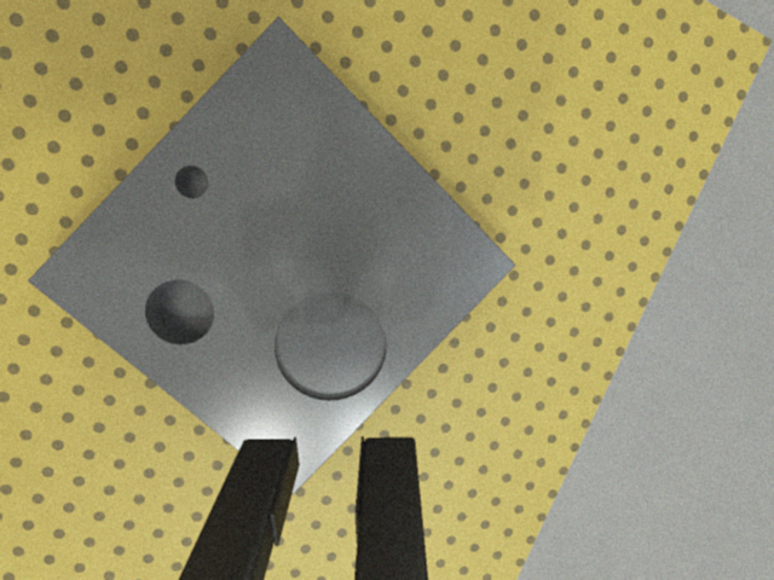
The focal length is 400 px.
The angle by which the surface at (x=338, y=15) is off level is 0°.
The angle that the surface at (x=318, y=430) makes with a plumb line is 90°.
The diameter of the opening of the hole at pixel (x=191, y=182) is 1 cm.
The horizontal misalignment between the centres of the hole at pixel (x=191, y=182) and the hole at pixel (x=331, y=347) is 8 cm.
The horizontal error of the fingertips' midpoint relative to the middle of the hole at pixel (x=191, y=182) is 9 cm.
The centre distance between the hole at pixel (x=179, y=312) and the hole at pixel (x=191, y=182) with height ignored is 5 cm.
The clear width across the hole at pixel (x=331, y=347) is 4 cm.
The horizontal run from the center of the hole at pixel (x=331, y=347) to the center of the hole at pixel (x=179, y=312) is 6 cm.
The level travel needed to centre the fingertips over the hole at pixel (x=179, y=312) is 6 cm.
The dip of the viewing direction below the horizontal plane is 81°.
